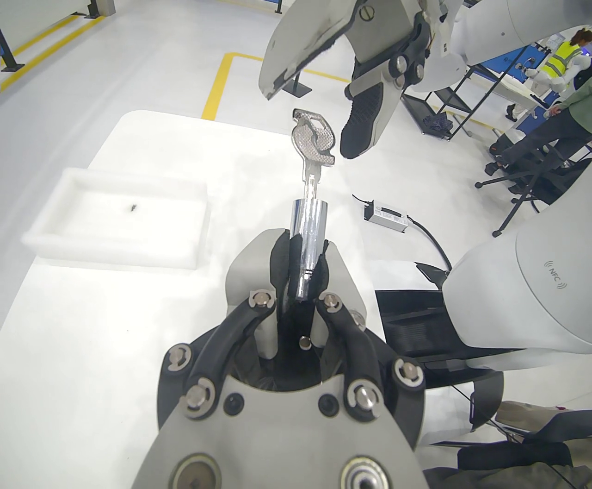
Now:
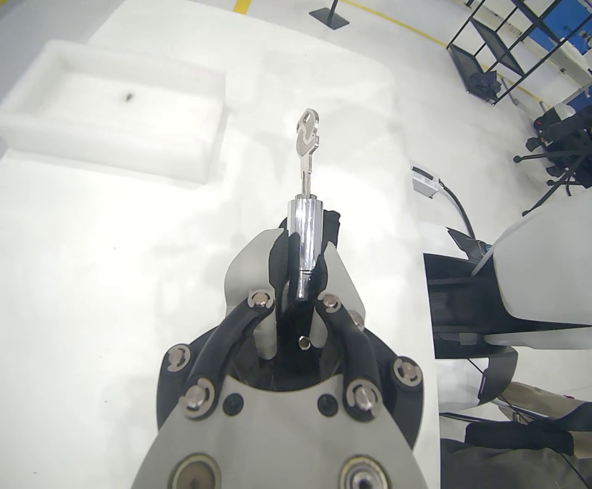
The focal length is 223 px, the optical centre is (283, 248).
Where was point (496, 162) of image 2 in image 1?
[459, 191]
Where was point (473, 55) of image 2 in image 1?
[424, 100]
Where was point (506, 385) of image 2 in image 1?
[497, 405]
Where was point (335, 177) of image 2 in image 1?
hidden
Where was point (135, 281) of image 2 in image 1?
[145, 357]
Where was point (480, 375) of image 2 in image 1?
[467, 400]
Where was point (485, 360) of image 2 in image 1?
[470, 384]
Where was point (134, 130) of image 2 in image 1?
[138, 234]
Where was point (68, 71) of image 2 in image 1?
[81, 189]
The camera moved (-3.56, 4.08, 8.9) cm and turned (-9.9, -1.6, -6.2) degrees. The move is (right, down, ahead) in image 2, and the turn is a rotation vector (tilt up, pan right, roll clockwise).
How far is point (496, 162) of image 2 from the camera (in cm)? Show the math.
Match in image 1: (459, 191)
Lens distortion: too large to triangulate
Depth by eye: about 164.2 cm
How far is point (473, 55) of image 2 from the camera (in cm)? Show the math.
Match in image 1: (424, 100)
Lens distortion: too large to triangulate
Depth by eye: about 219.9 cm
